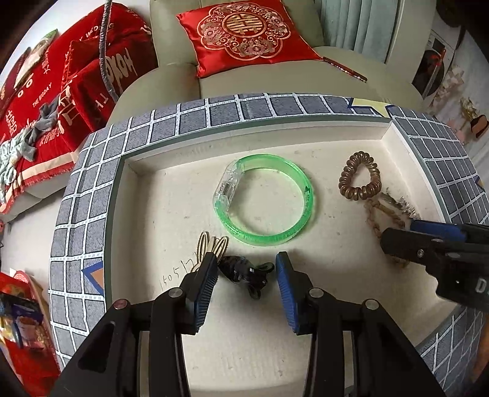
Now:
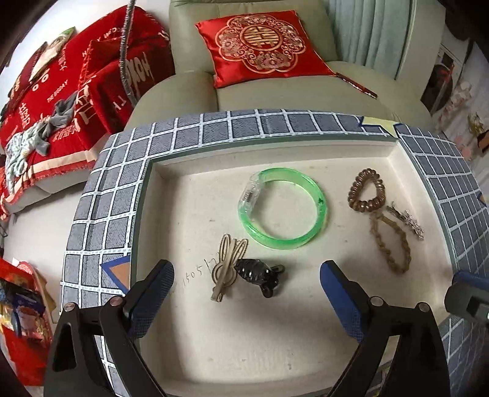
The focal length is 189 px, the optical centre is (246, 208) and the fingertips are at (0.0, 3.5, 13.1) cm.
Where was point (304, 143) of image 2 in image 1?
[287, 126]
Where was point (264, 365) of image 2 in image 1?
[253, 372]
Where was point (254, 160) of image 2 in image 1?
[232, 148]
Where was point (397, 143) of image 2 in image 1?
[391, 124]
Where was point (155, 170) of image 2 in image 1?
[127, 167]
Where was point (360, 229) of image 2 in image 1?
[355, 219]
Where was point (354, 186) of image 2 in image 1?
[345, 172]
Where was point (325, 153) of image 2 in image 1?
[311, 136]
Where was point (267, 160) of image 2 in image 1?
[247, 147]
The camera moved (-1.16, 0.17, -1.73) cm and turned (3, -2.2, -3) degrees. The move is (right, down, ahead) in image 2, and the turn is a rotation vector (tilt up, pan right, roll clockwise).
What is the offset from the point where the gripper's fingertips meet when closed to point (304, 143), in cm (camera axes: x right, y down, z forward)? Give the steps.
Match in image 1: (287, 126)
Lens distortion: small
Without the rotation = (287, 126) rotated by (-3, 2.2, 3) degrees = (298, 139)
Disparity in x = 298 - 304 = -6 px, too small to triangulate
Depth ~ 17.3 cm
Right of the camera ~ 5.7 cm
Down from the camera ~ -6.4 cm
Offset = (right, down, depth) - fingertips = (5.7, -6.4, 17.3) - (0.0, 3.5, 13.1) = (5.7, -9.9, 4.2) cm
Is that point where the fingertips would close? no
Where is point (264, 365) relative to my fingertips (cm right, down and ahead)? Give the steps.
Match in image 1: (253, 372)
Lens distortion: too large to triangulate
Depth ~ 10.7 cm
Right of the camera ~ 1.3 cm
Down from the camera ~ 12.0 cm
Offset = (right, down, depth) - fingertips = (1.3, 12.0, 10.7) - (0.0, 3.5, 13.1) = (1.3, 8.5, -2.4) cm
Is that point where the fingertips would close? no
